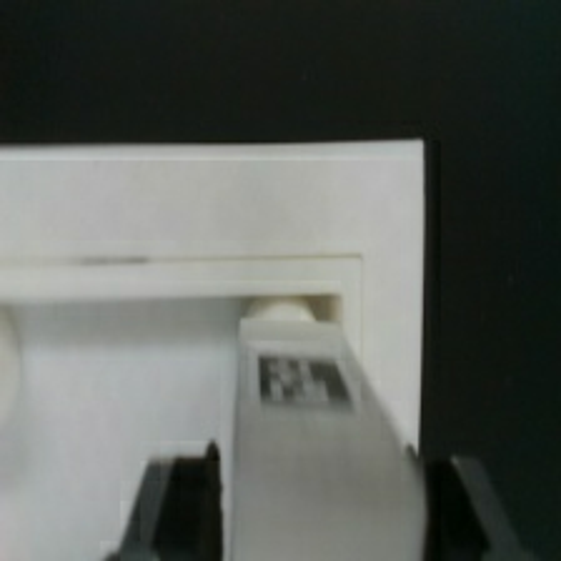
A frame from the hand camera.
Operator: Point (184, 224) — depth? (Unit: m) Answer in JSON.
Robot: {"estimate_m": 0.124}
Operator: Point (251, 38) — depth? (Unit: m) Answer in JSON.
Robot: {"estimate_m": 0.148}
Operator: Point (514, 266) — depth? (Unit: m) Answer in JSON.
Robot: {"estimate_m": 0.163}
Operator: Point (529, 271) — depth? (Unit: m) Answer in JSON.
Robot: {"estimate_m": 0.163}
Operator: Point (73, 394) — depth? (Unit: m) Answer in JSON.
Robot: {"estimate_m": 0.152}
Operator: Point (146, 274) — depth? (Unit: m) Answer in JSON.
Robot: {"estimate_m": 0.125}
